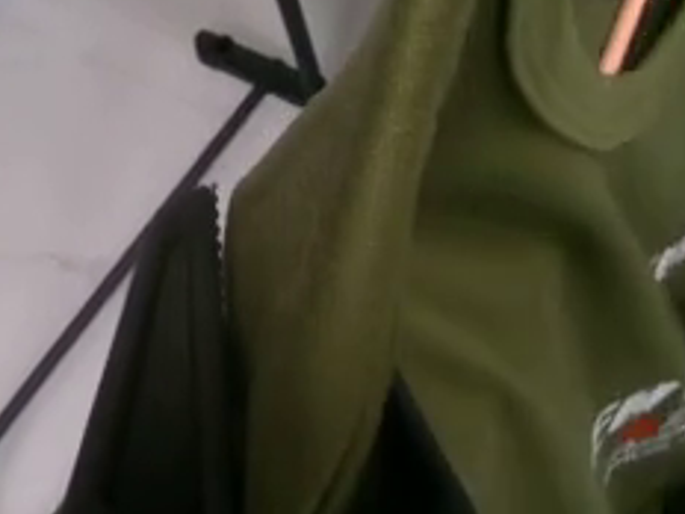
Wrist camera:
Looking through the camera, point 78,25 is about 1.42 m away.
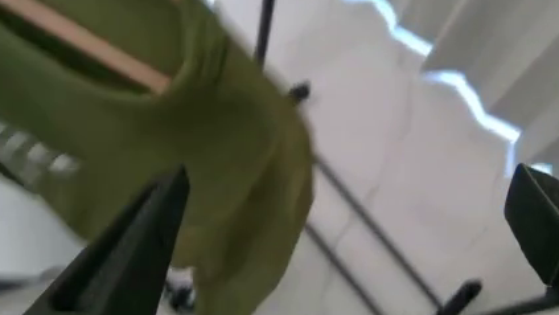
Looking through the camera, point 324,189 is about 1.13 m away.
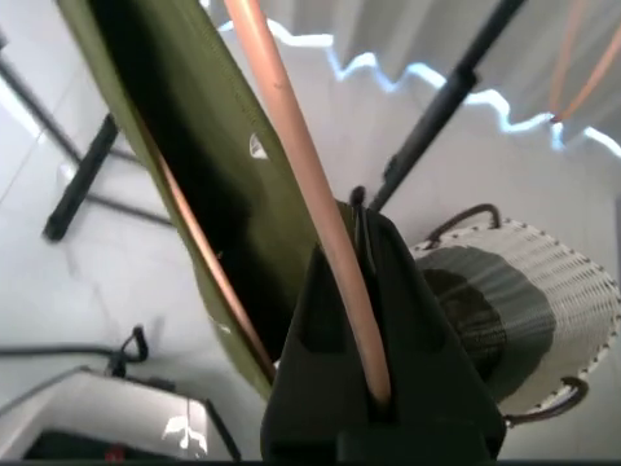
Looking through the camera, point 4,161 is about 1.10 m away.
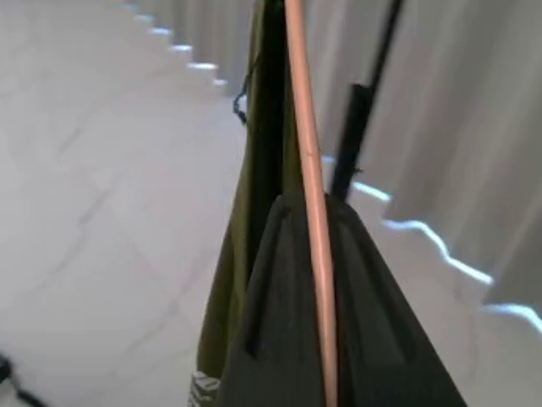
Looking through the camera, point 88,388 is about 1.12 m away.
